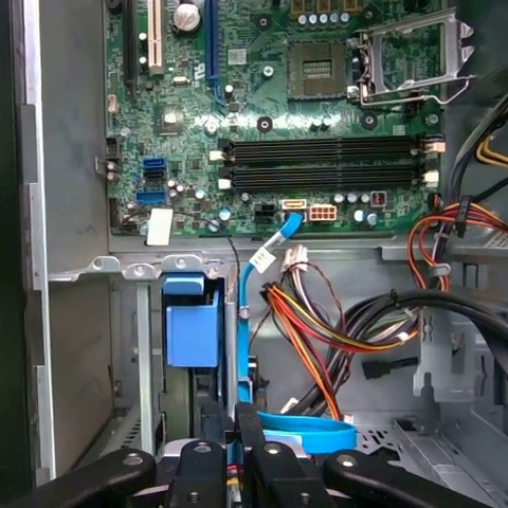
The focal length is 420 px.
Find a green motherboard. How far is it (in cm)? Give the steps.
Location: (238, 127)
Endpoints: (107, 118), (440, 118)
Size in the image = 440 - 107 = 333 px
Actual size: about 24.4 cm
Distance from the camera = focal length * actual size / size in the image = 420 * 24.4 / 333 = 30.8 cm
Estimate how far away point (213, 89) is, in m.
0.310
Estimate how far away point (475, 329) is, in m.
0.261
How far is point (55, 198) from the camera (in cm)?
24.1
